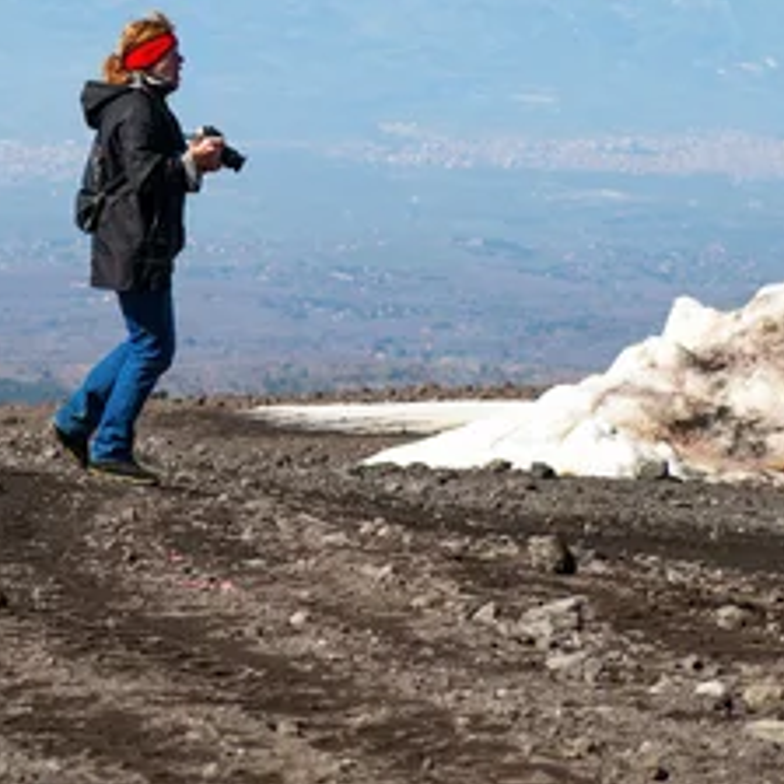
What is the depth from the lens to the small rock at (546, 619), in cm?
1240.2
